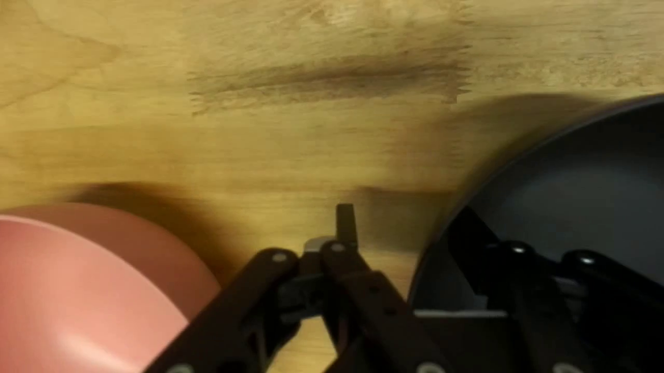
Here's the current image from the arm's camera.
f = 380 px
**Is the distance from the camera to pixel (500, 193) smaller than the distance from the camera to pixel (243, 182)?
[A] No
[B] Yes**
[B] Yes

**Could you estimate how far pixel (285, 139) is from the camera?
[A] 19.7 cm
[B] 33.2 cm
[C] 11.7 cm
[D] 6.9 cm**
[A] 19.7 cm

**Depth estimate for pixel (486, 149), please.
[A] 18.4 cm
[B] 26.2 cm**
[A] 18.4 cm

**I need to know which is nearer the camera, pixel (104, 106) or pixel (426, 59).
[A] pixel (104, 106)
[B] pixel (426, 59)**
[B] pixel (426, 59)

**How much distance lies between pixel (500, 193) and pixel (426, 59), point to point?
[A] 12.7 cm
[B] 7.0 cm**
[B] 7.0 cm

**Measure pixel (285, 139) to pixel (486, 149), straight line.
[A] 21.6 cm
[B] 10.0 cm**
[B] 10.0 cm

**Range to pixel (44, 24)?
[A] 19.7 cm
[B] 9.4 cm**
[A] 19.7 cm

